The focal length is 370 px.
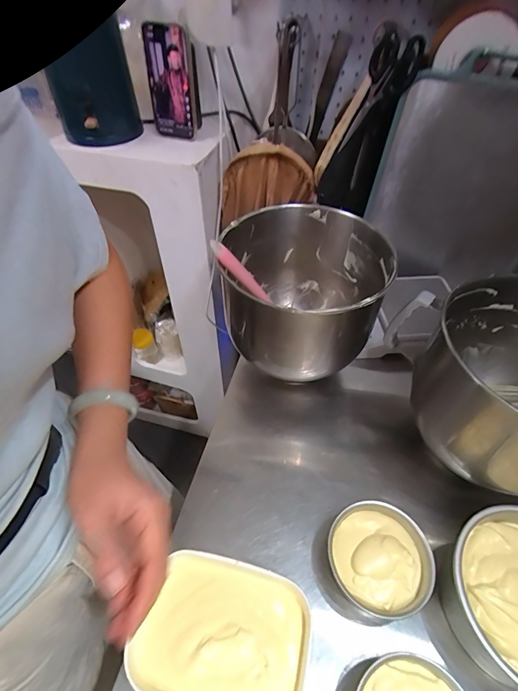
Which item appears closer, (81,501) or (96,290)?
(81,501)

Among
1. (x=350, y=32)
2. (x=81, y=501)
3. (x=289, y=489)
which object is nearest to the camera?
(x=81, y=501)

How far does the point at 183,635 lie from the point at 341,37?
921 mm

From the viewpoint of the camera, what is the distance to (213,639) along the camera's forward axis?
1.144 ft

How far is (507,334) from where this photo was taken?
51.1 centimetres

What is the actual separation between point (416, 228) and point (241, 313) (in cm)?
38.5

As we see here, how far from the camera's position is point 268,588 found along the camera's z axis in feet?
1.228

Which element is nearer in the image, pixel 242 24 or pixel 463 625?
pixel 463 625

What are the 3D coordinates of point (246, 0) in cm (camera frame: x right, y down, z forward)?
(-2.2, -60.8, 65.2)

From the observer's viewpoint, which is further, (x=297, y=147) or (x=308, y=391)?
(x=297, y=147)

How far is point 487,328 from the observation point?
20.12 inches

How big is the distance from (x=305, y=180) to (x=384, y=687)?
2.351ft

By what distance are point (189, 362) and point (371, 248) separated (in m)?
0.649

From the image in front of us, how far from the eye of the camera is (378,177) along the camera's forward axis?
2.039 feet

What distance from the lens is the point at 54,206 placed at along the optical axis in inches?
11.02

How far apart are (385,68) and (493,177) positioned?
240 mm

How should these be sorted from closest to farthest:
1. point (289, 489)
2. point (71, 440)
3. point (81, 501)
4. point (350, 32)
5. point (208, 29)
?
point (81, 501)
point (71, 440)
point (289, 489)
point (208, 29)
point (350, 32)

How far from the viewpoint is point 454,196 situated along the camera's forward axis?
614mm

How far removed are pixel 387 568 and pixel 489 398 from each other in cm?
20.8

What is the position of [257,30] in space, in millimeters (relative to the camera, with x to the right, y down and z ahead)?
(-2, -593, 697)

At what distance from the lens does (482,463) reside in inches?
15.68

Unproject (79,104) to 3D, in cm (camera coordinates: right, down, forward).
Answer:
(-29.3, -39.4, 60.3)

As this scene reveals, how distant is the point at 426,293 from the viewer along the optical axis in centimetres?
44.6
